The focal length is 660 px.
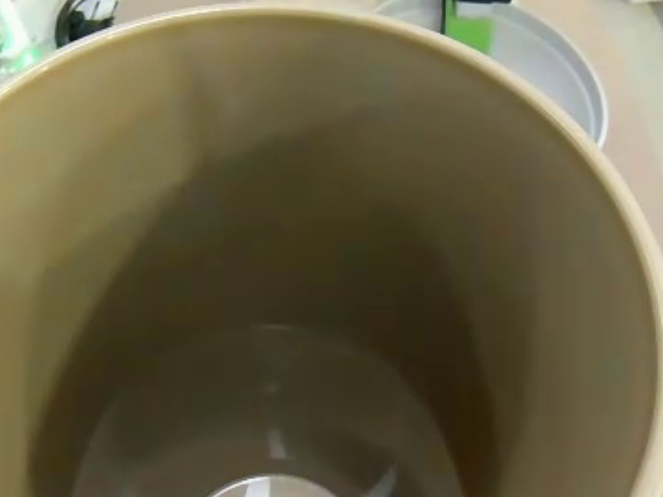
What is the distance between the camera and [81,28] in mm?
840

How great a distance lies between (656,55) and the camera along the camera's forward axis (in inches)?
85.91

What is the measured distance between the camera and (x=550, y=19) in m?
0.761

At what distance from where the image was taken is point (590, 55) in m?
0.732

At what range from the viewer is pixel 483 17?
0.263 meters

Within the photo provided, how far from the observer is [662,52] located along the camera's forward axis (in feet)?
7.222

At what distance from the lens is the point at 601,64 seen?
2.379 feet
